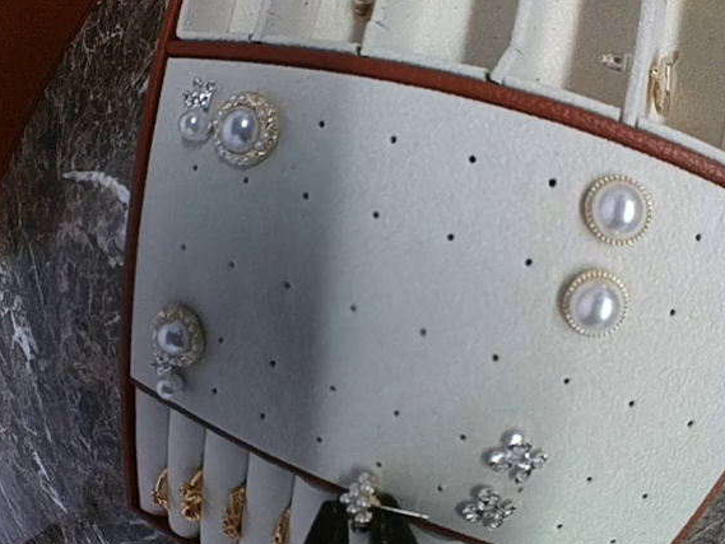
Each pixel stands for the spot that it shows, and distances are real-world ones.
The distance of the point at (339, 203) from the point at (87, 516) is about 9.5 in.
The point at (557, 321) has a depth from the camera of 2.8 in.
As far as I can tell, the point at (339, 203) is 3.2 in from the camera.
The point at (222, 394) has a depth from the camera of 3.9 in.
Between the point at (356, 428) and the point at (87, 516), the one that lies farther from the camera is the point at (87, 516).
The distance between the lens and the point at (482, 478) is 3.2 in.
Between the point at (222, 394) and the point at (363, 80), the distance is 3.0 in.
